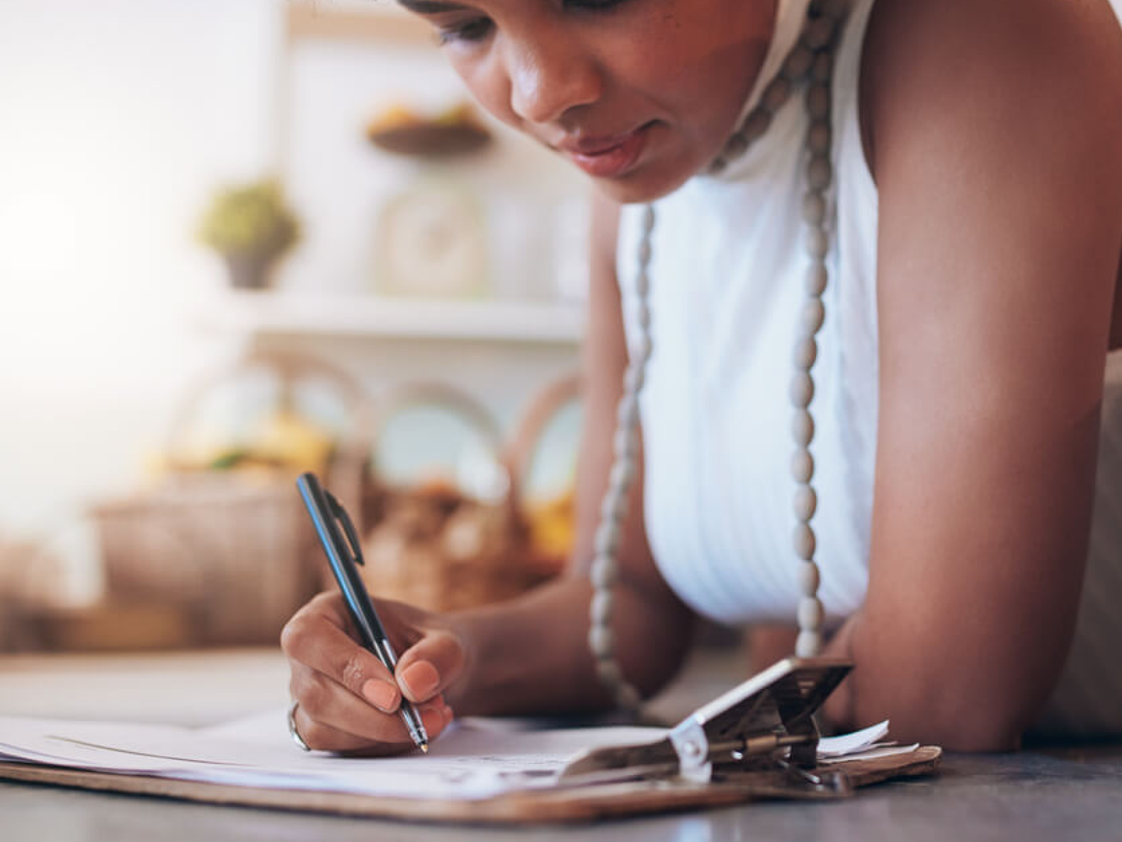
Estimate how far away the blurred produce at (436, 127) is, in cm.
282.6
